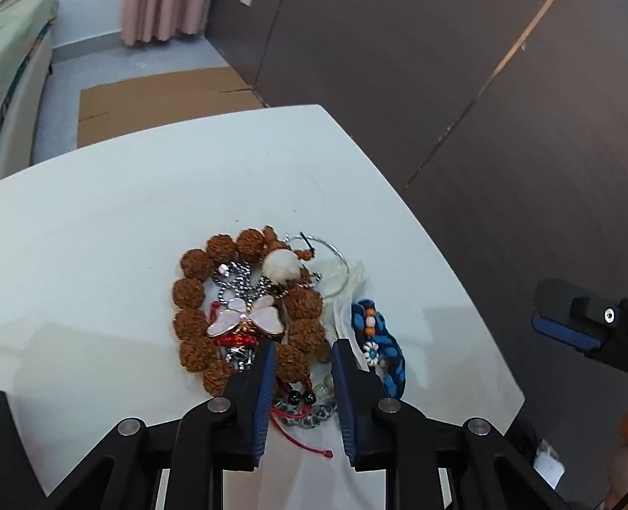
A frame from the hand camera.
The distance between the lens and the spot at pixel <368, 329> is 0.168m.
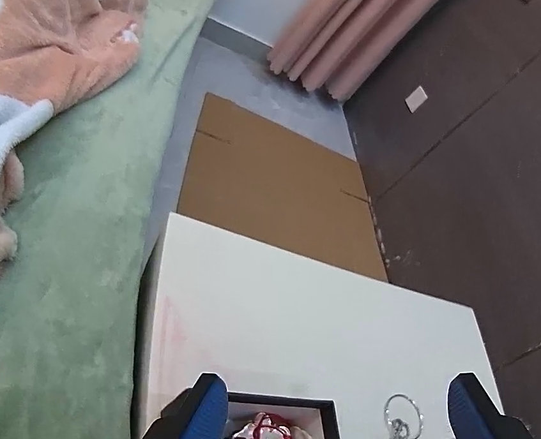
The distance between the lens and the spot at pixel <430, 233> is 1.095m.
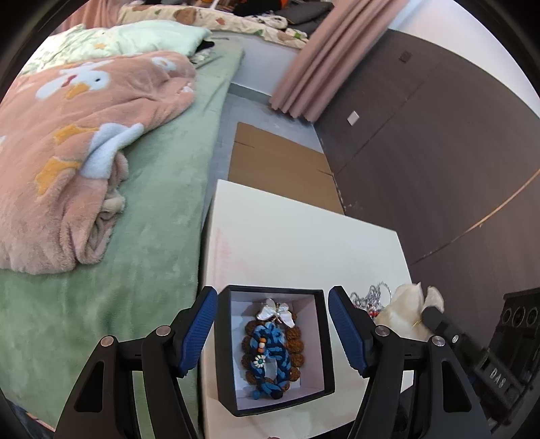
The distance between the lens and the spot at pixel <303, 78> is 1.149m.
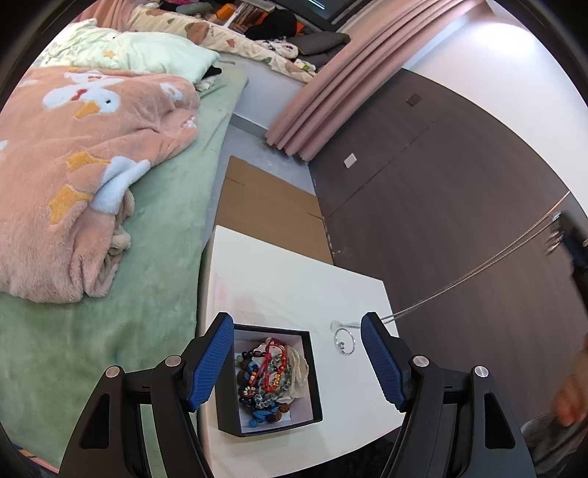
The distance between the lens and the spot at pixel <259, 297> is 0.323m.
